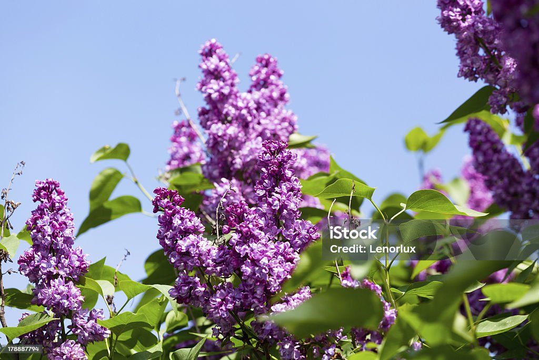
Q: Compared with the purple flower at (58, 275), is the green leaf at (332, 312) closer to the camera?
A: yes
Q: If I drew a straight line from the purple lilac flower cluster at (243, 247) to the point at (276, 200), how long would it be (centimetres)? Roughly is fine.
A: 6
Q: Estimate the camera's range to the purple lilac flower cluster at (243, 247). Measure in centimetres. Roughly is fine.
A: 71
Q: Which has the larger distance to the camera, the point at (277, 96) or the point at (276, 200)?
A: point at (277, 96)
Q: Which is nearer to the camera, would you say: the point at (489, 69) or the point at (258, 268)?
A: point at (258, 268)
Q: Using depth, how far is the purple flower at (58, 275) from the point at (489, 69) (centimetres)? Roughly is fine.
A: 52
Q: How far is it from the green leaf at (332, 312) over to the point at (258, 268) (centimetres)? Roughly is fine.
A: 15
